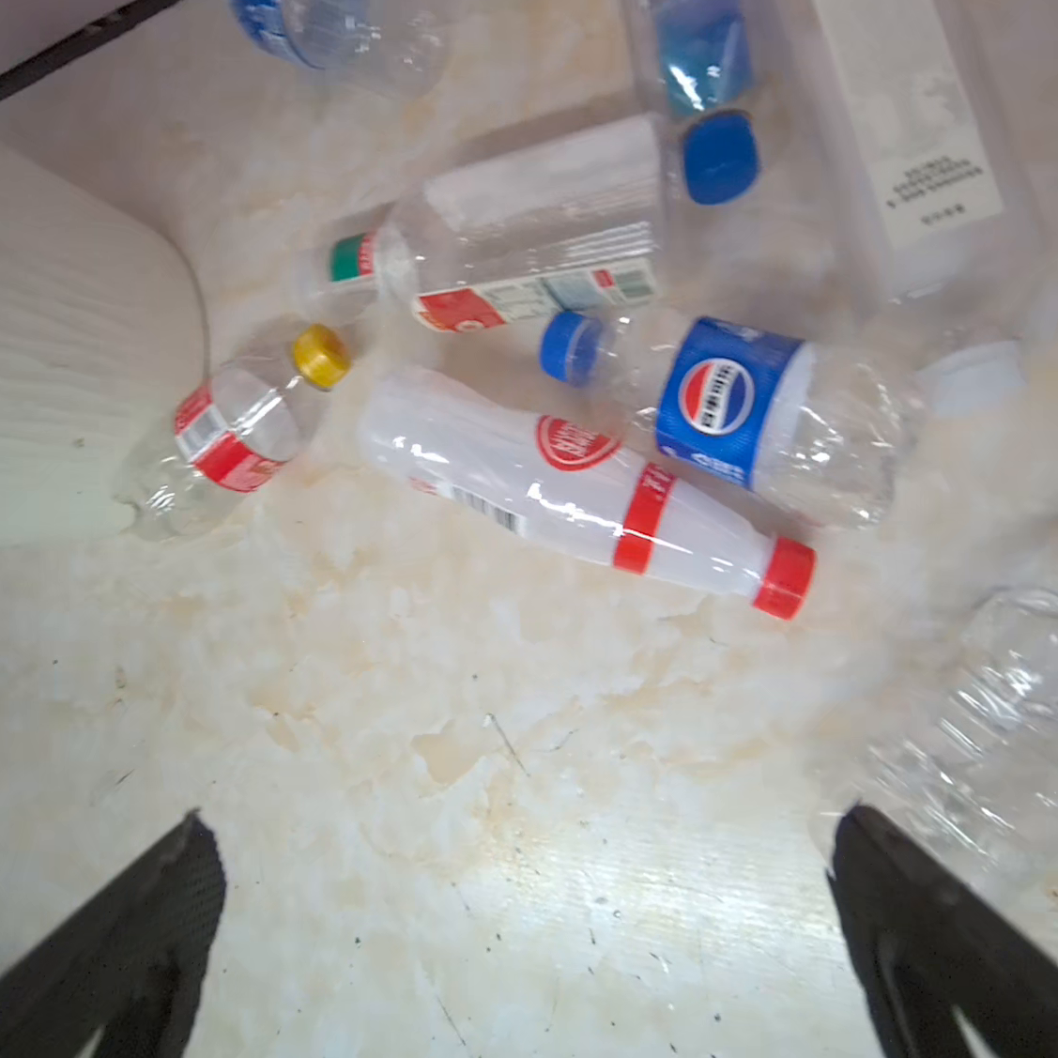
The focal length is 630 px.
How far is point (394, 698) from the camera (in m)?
0.352
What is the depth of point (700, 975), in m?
0.280
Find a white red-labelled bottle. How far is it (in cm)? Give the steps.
Pixel: (553, 480)
Edges: (364, 412), (810, 578)
Apparent span = √((810 - 364)² + (578 - 412)²) = 476 px
True span ≈ 20.3 cm
Depth = focal length · true span / apparent span = 630 · 20.3 / 476 = 26.9 cm
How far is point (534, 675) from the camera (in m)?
0.320
